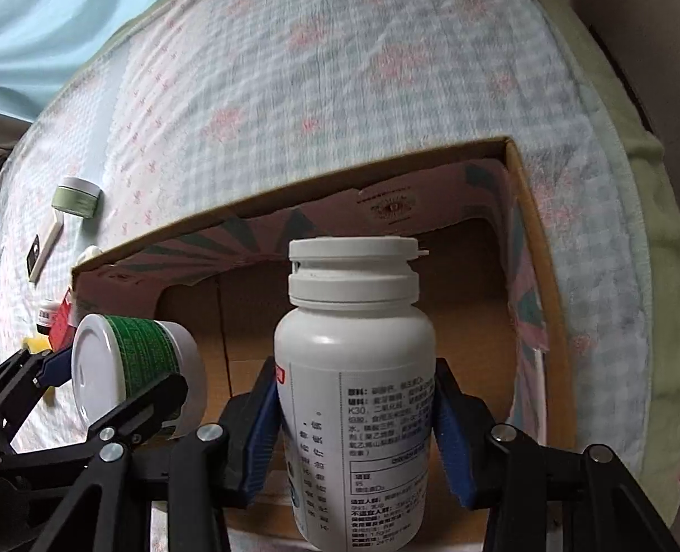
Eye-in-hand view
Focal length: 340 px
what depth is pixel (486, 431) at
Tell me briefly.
7.6 centimeters from the camera.
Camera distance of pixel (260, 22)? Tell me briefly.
I'd say 31.0 centimeters.
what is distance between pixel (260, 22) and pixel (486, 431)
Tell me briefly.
Best guess: 43.0 centimeters.
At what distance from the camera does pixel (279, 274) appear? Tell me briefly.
Around 25.4 centimeters.
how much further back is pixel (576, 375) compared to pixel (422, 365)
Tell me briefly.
By about 8.9 centimeters.
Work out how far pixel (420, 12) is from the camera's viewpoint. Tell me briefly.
Depth: 24.5 centimeters.
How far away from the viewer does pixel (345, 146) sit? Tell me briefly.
Maybe 25.3 centimeters.
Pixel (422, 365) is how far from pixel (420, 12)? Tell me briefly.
Just about 31.8 centimeters.
